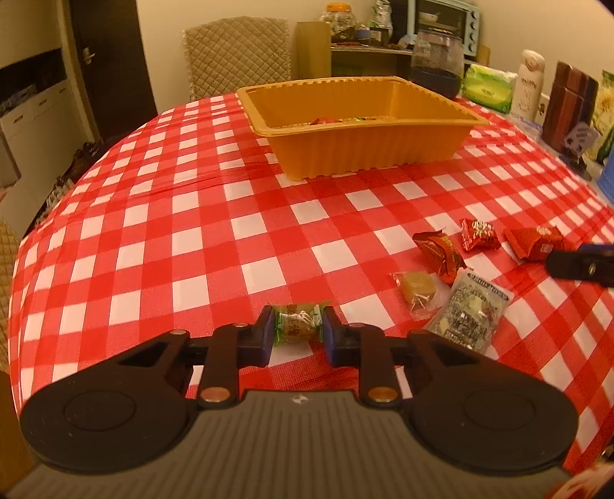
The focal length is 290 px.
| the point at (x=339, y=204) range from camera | 26.3 cm |
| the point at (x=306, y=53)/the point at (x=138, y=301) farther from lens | The point at (x=306, y=53) |
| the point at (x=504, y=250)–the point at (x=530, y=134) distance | 41.3 cm |
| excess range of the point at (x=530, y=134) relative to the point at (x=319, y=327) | 27.0 cm |
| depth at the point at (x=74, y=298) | 18.9 cm |
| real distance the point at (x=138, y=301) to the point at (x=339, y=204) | 19.2 cm |
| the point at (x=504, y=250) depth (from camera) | 21.3 cm |
